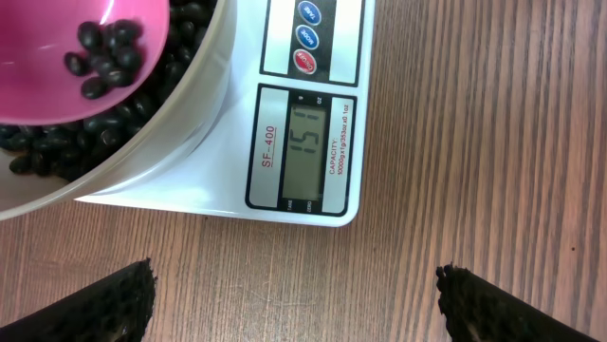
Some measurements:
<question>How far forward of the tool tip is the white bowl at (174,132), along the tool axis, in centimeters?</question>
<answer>around 2.6 centimeters</answer>
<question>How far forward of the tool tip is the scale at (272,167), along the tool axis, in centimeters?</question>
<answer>around 8.0 centimeters</answer>
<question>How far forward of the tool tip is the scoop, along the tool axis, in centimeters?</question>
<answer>around 5.9 centimeters</answer>
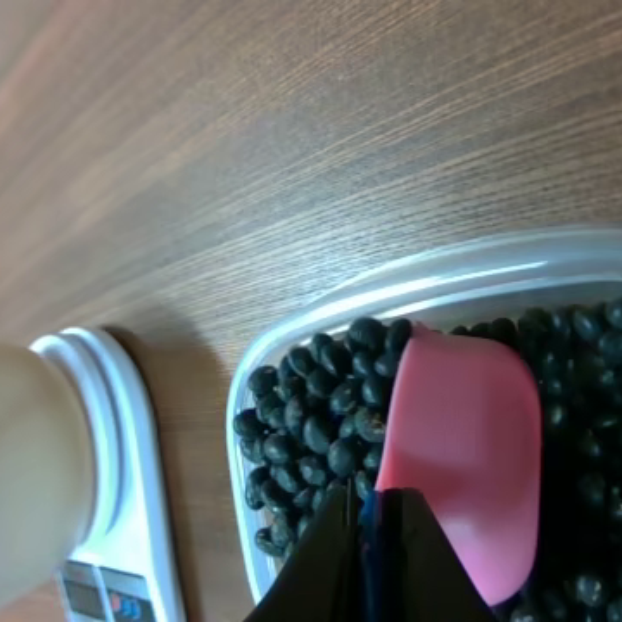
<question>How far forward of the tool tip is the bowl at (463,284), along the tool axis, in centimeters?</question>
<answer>around 5.0 centimeters</answer>
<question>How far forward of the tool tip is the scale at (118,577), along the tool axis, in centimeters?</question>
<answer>around 17.8 centimeters</answer>
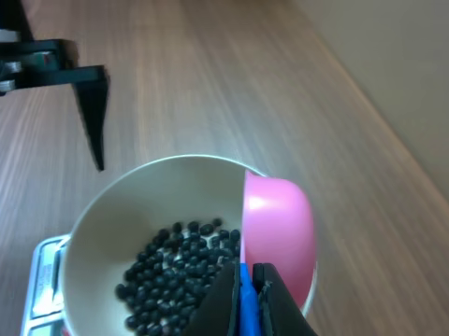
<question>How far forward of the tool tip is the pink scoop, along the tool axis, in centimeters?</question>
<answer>around 2.3 centimeters</answer>
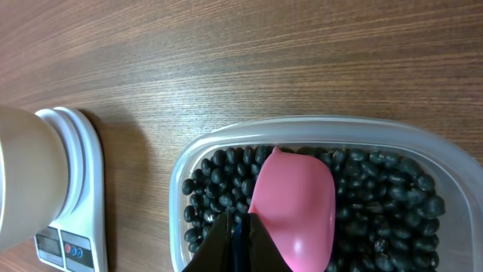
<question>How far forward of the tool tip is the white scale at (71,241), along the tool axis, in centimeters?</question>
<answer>around 15.1 centimeters</answer>
